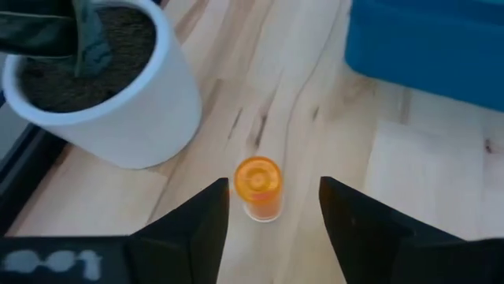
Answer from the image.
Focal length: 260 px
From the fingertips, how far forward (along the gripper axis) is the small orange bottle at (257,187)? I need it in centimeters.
Roughly 0.9 centimeters ahead of the tips.
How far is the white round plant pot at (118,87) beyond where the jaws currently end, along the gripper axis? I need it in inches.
Roughly 1.6 inches ahead of the tips.
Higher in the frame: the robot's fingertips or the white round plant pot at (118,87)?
The white round plant pot at (118,87) is higher in the frame.
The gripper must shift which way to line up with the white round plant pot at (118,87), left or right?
The answer is left.
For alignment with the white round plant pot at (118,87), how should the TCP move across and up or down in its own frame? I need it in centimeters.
It's 8.2 centimeters left and 3.8 centimeters up.
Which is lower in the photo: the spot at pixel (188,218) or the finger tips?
In the photo, the spot at pixel (188,218) appears lower than the finger tips.
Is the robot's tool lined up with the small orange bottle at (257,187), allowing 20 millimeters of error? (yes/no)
Yes
